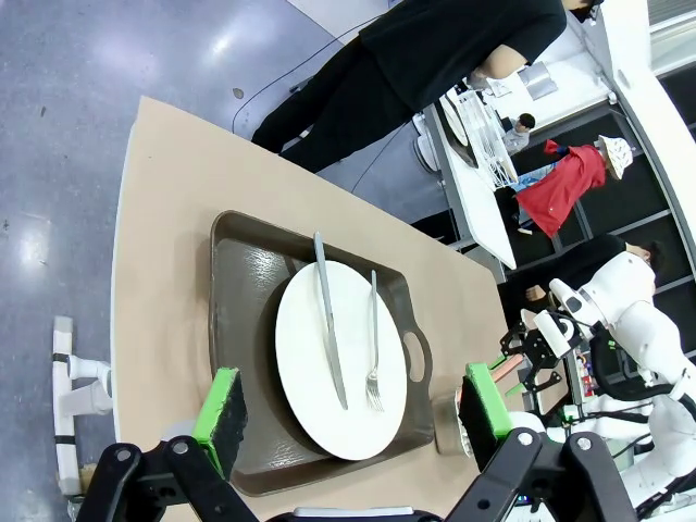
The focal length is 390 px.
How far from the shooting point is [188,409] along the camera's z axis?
317 mm

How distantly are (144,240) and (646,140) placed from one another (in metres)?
5.746

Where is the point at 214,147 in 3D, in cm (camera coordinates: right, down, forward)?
(-16.1, -14.5, 44.7)

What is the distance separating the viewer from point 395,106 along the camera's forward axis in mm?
1133

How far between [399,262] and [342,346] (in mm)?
278

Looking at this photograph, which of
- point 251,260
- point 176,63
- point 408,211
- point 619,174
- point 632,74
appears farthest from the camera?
point 632,74

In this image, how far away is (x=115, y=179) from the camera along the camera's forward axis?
122.1cm

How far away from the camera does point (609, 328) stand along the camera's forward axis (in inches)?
23.17

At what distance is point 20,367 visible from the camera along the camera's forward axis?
0.801 meters

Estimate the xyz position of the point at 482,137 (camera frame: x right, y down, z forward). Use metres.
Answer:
(0.668, -0.639, 1.801)

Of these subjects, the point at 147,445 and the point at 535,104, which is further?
the point at 535,104

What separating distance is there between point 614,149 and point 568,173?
429mm

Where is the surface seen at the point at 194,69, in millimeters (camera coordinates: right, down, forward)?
(-763, -988, 1698)

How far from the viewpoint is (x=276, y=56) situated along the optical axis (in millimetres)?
2346

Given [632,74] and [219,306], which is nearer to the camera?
[219,306]

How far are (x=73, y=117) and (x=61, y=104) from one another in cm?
7.7

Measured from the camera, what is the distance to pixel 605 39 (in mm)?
3807

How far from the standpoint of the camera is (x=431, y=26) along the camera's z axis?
95.0cm

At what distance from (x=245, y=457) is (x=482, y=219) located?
133.4 centimetres

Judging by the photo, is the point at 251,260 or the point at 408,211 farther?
the point at 408,211

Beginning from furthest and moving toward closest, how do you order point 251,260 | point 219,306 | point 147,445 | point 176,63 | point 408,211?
point 408,211
point 176,63
point 251,260
point 219,306
point 147,445

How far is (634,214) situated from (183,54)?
499.0 cm

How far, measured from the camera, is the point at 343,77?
4.076ft
